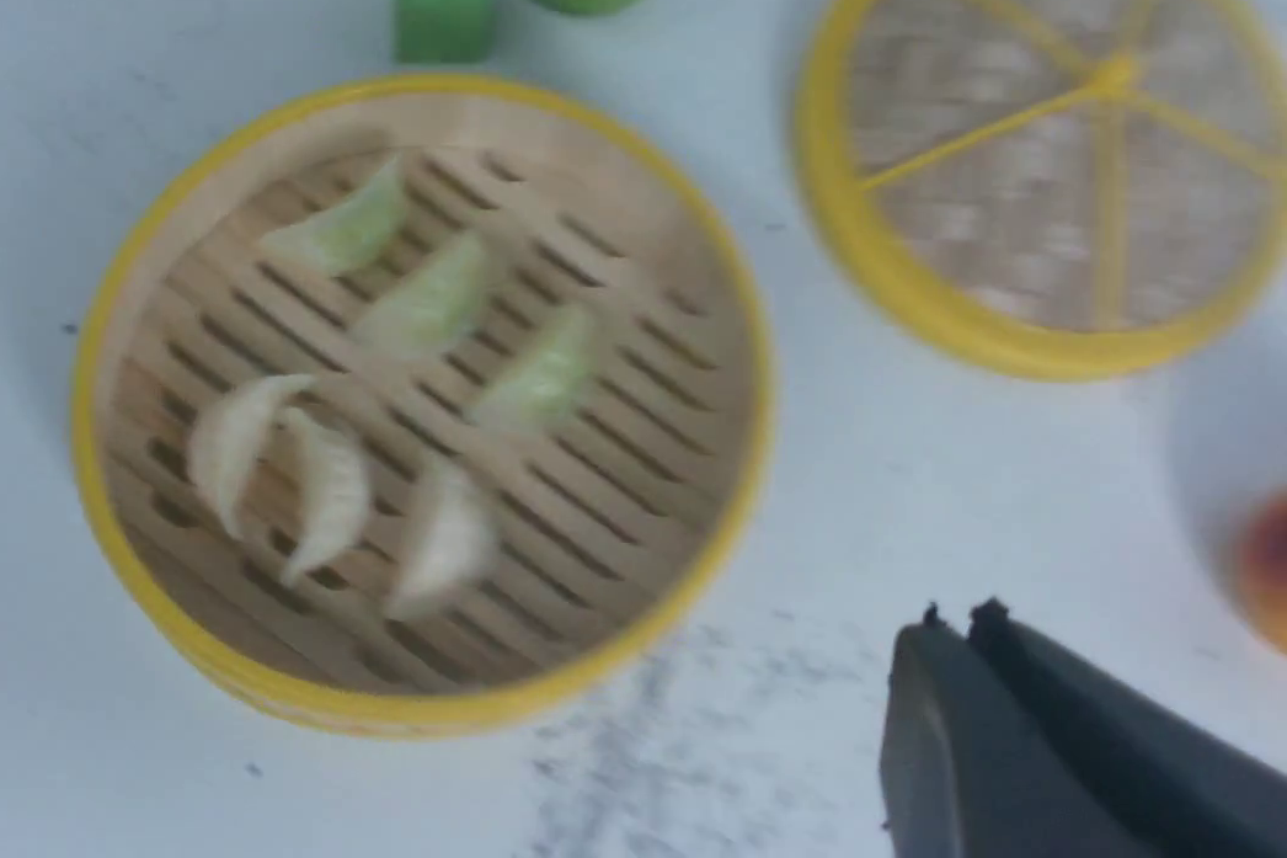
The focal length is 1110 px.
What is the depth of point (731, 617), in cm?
41.6
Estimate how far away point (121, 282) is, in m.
0.364
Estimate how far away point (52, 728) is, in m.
0.374
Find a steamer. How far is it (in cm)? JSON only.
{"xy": [119, 513], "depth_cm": 36.8}
